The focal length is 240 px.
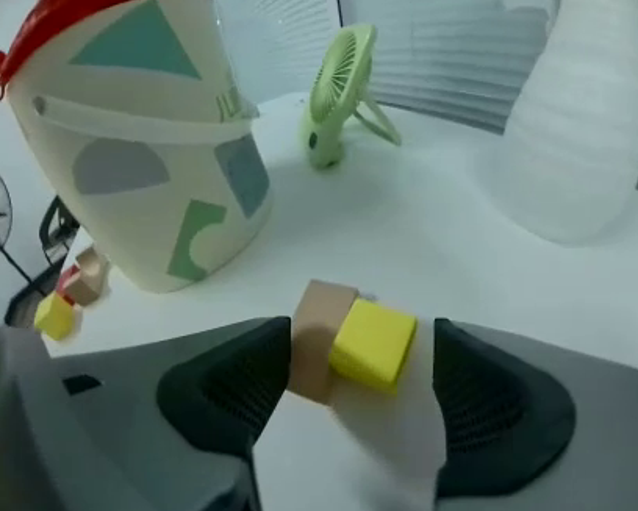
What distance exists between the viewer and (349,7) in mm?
309

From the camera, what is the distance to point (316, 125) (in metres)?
0.260

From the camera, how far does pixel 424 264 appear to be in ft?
0.498

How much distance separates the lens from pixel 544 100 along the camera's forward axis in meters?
0.081

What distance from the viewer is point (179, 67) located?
0.109 m

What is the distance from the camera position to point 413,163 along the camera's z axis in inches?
9.00

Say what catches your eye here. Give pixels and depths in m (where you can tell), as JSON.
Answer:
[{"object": "tan block", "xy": [316, 336], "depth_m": 0.126}, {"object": "cream tub", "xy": [133, 139]}, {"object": "yellow block", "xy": [372, 346]}, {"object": "green fan", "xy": [336, 97], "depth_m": 0.214}]

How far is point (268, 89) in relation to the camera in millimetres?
853

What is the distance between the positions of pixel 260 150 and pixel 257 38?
74.6 cm

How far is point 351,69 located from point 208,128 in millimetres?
152

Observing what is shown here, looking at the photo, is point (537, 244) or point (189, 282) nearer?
point (537, 244)

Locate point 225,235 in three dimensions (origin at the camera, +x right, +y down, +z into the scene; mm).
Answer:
(-75, -14, 188)

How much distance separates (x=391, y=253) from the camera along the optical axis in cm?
16.5

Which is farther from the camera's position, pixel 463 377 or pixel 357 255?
pixel 357 255

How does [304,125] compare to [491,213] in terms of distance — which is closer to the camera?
[491,213]

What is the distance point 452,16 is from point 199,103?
363 millimetres

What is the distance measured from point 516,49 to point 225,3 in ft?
4.318

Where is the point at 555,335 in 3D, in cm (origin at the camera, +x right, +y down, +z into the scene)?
(12.9, 5.4, 9.5)
